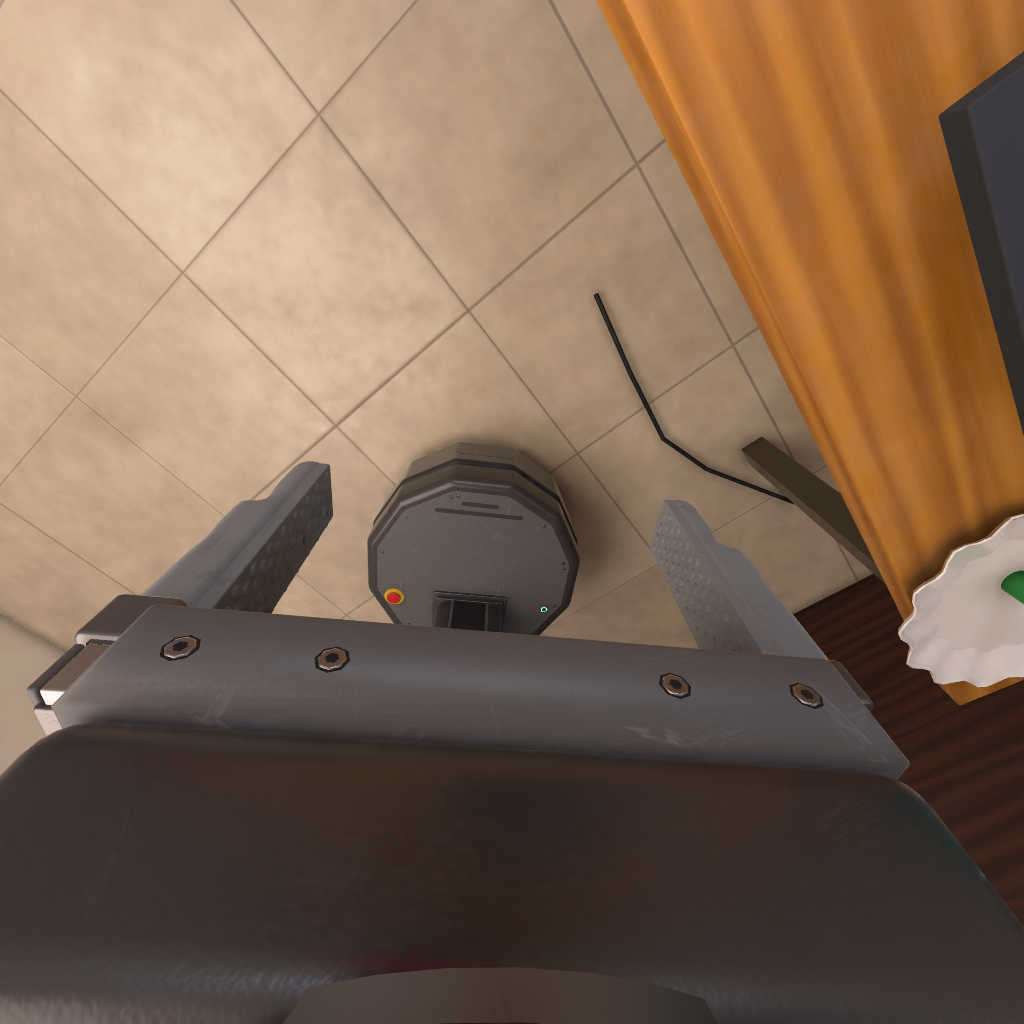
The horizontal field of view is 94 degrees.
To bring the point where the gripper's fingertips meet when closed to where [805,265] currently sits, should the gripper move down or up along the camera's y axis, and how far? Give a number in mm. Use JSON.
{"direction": "up", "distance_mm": 209}

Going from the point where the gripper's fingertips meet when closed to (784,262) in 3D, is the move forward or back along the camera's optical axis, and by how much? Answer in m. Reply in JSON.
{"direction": "forward", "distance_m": 0.243}

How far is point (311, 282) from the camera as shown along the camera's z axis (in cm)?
107.5

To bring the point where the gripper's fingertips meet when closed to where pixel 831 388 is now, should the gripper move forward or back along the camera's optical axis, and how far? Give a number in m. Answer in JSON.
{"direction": "forward", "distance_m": 0.295}

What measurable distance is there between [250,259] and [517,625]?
3.432ft

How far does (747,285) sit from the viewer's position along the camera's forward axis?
0.438 m

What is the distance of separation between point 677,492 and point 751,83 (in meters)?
1.064

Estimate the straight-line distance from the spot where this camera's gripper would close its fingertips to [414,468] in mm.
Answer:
1056

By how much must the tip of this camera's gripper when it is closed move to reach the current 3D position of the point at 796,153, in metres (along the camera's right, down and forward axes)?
(0.225, -0.276, 0.207)

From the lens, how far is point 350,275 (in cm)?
106.9

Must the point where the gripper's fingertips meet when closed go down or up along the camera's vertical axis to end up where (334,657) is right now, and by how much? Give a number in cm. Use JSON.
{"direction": "down", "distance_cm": 2.2}

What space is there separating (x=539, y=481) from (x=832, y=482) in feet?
2.763

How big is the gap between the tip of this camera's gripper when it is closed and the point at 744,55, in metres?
0.409

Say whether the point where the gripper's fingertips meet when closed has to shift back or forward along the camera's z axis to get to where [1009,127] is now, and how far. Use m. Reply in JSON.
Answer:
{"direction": "forward", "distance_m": 0.141}

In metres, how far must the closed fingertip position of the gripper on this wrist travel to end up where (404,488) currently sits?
0.964

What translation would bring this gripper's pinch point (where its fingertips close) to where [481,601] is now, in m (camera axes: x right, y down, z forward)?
(-0.070, 0.220, 1.003)

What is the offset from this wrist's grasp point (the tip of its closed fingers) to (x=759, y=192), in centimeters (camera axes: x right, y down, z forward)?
(20.3, -25.4, 21.9)

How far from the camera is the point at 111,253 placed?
3.420 ft

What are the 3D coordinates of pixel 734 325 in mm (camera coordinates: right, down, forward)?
(526, -441, 1130)

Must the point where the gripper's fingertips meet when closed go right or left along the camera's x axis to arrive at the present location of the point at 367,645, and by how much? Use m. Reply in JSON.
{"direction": "left", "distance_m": 0.017}
